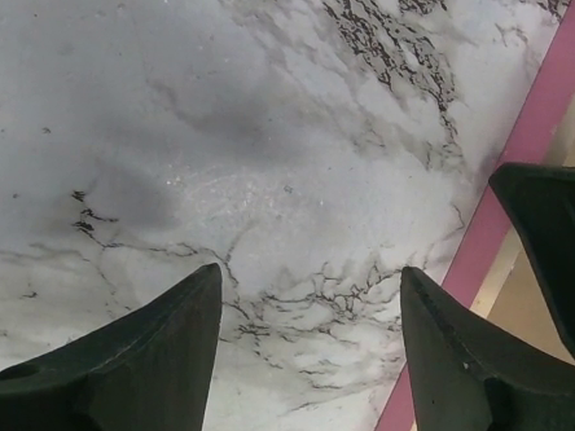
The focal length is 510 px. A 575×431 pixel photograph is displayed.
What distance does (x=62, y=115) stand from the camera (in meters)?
0.140

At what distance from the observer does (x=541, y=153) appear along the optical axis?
0.200 metres

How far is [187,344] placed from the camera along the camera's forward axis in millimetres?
115

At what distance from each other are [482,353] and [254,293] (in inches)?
4.79

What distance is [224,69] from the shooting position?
15.1 centimetres

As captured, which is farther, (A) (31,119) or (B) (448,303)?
(A) (31,119)

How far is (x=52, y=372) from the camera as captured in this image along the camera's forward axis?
7.7cm

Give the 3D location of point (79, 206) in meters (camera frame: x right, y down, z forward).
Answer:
(-0.060, -0.003, 0.153)

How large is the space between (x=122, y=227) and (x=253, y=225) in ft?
0.142

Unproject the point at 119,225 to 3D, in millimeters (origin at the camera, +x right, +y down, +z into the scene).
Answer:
(-51, 3, 160)

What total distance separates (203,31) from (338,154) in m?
0.063

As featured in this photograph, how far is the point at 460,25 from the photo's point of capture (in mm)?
177

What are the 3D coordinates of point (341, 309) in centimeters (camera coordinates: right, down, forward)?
(2.3, 4.1, 21.7)

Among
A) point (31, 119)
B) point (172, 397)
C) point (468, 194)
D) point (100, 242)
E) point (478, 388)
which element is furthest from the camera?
point (468, 194)

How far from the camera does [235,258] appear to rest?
0.183 meters

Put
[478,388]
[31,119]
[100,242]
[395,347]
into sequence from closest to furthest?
1. [478,388]
2. [31,119]
3. [100,242]
4. [395,347]

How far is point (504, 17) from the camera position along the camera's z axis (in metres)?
0.183

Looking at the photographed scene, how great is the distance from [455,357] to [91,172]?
0.372 ft

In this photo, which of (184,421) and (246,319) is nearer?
(184,421)

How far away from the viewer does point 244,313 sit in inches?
7.73

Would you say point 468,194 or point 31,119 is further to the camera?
point 468,194

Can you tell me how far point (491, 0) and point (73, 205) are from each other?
0.157 metres

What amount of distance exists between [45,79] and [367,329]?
0.162 m
